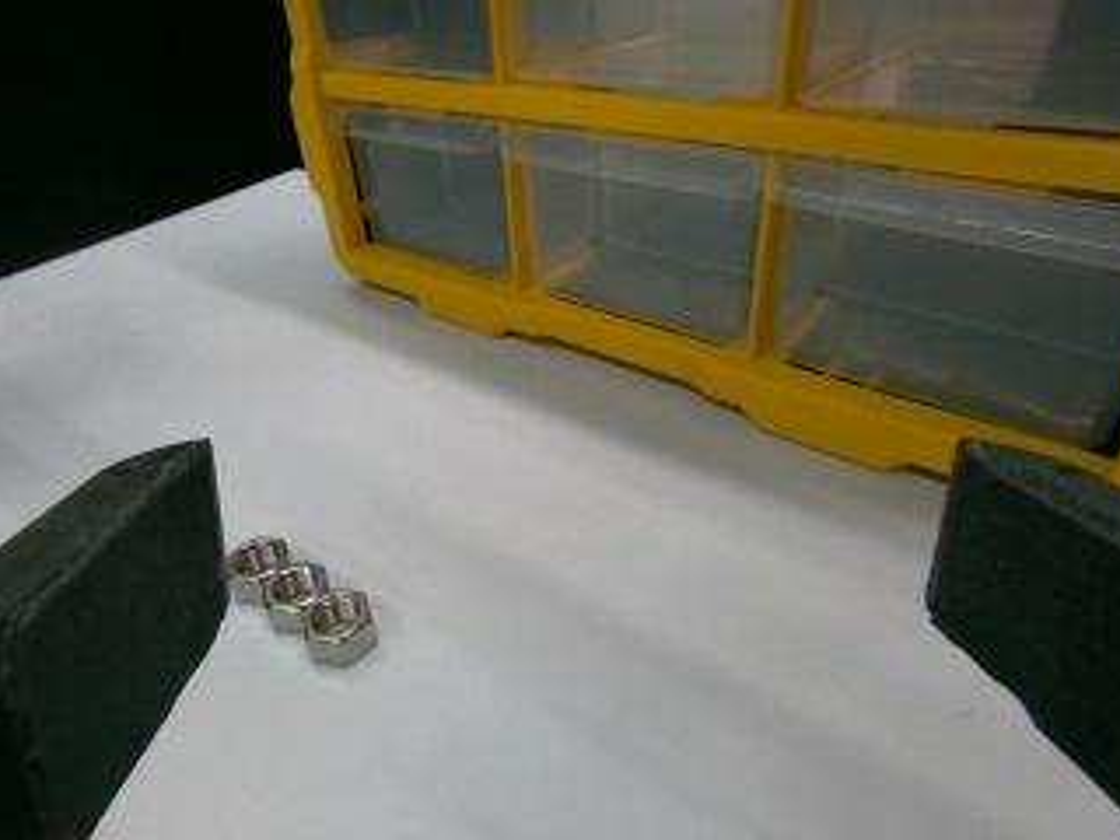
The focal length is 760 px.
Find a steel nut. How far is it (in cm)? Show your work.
Position in the image: (341, 621)
Opposite edges: (341, 593), (341, 666)
Apparent size = 666 − 593 = 73 px
True size ≈ 2.3 cm
Depth = focal length × true size / apparent size = 760 × 2.3 / 73 = 23.9 cm
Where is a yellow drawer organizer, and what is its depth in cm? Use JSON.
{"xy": [869, 211], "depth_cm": 23.5}
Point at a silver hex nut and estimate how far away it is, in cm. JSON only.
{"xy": [264, 554], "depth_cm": 26.3}
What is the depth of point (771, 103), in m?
0.247
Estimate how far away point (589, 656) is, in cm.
22.3
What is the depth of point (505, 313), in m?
0.372
